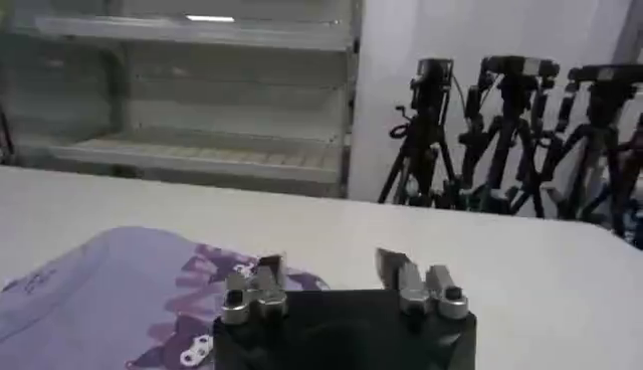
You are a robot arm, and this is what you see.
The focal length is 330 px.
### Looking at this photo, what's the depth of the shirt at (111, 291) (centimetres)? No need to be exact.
32 centimetres

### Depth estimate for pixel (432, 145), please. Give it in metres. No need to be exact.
0.95 metres

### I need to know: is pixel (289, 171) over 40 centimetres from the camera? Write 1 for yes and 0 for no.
1

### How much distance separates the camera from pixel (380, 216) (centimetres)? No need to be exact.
53 centimetres

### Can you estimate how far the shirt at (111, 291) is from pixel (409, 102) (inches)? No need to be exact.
51 inches

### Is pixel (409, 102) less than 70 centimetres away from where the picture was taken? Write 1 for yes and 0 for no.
0

